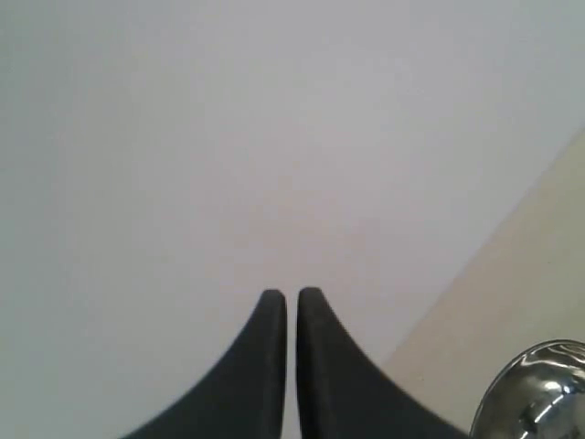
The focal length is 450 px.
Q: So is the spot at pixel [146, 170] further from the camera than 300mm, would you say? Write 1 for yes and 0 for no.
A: 1
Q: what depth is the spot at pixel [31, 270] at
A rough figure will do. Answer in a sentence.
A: That's 735mm.
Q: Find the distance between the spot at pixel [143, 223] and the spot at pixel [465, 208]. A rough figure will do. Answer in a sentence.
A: I'd say 481mm.
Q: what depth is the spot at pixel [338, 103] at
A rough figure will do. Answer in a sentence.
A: That's 617mm.
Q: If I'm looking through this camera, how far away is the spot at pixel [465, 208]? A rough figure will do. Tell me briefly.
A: Somewhere near 649mm.
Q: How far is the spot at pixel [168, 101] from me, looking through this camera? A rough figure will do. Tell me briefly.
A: 632mm or so.
